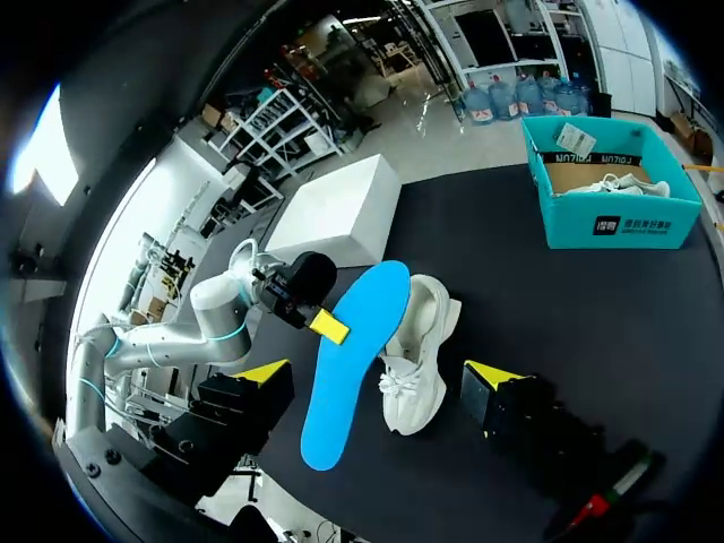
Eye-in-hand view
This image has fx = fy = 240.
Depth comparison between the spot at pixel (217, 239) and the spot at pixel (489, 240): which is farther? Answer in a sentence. For the spot at pixel (217, 239) versus the spot at pixel (489, 240), the deeper object is the spot at pixel (217, 239).
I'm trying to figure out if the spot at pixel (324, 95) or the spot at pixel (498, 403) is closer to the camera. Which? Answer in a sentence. In the comparison between the spot at pixel (324, 95) and the spot at pixel (498, 403), the closer to the camera is the spot at pixel (498, 403).
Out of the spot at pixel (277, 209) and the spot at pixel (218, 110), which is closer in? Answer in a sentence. Out of the spot at pixel (277, 209) and the spot at pixel (218, 110), closest to the camera is the spot at pixel (277, 209).
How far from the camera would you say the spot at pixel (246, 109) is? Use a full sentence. The distance between the camera and the spot at pixel (246, 109) comes out to 2.52 meters.
